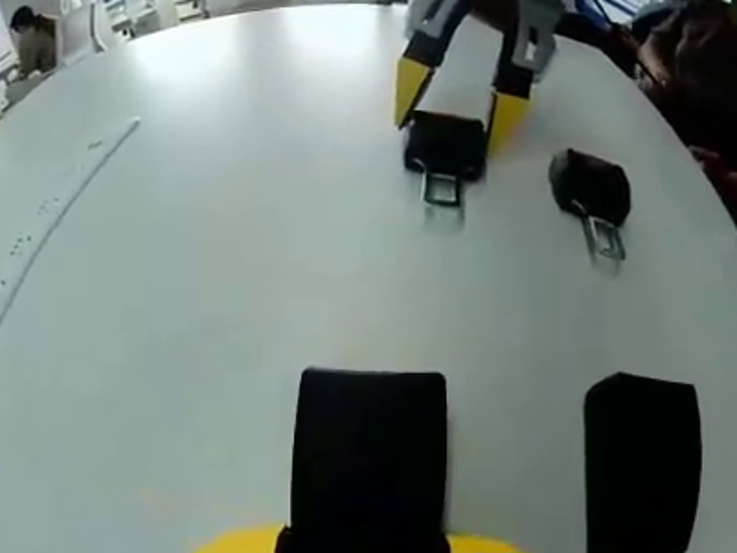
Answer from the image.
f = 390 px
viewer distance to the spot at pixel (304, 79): 32 centimetres
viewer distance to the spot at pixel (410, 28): 22 centimetres
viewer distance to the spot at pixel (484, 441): 14 centimetres
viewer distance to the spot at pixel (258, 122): 28 centimetres
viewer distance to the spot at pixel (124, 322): 17 centimetres
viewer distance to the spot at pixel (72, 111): 36 centimetres
